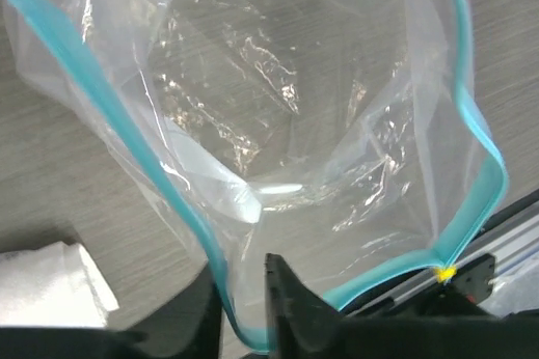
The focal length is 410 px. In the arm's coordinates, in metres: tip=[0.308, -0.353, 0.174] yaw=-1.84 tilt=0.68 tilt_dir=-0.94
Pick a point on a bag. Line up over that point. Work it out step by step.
Bag: pixel (319, 155)
Going straight down, the gripper lands at: (148, 163)
Error right in the picture ≈ 0.140 m
Error up in the picture ≈ -0.009 m
Picture right, in the arm's axes = (cos(yaw), sin(yaw)) = (cos(-1.84), sin(-1.84)) = (-0.266, -0.964)
Picture up, in the arm's axes = (-sin(yaw), cos(yaw)) = (0.964, -0.266)
Move = error right * picture right + error up * picture up = 0.140 * (-0.266, -0.964) + (-0.009) * (0.964, -0.266) = (-0.046, -0.133) m
New position = tip + move = (0.308, -0.353) + (-0.046, -0.133) = (0.262, -0.486) m
Length of the move = sqrt((-0.046)^2 + (-0.133)^2) = 0.141 m
Lined up before moving (within 0.02 m)? 0.141 >= 0.02, so no
